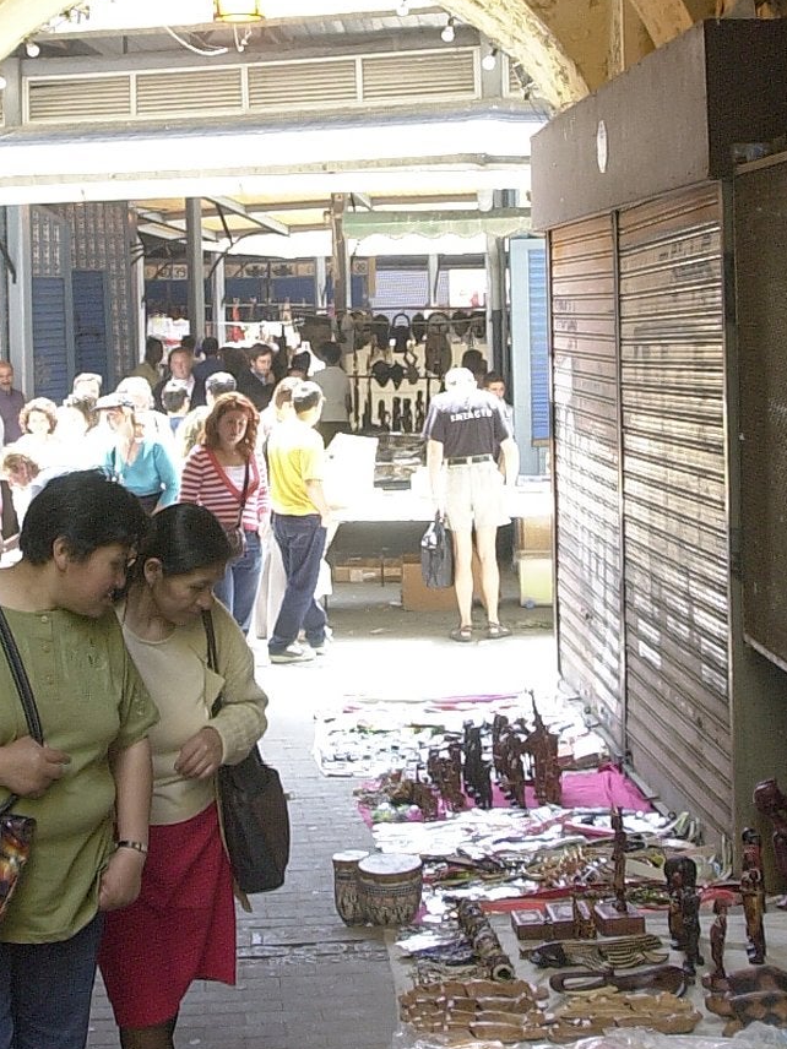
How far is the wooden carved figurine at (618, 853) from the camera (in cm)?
580.1
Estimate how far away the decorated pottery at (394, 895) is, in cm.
582.0
